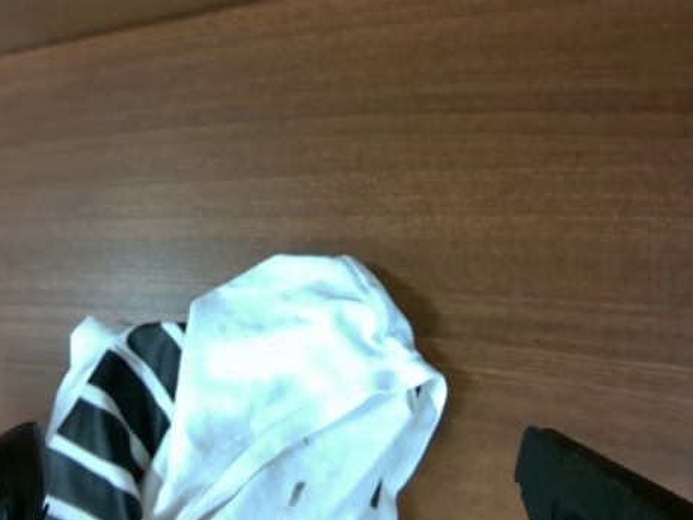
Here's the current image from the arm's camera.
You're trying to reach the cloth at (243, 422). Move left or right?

Left!

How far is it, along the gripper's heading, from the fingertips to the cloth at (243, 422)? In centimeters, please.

That'd be 11.2 cm.

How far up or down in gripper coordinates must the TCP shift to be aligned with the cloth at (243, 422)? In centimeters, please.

It's 9.4 cm down in the gripper's frame.

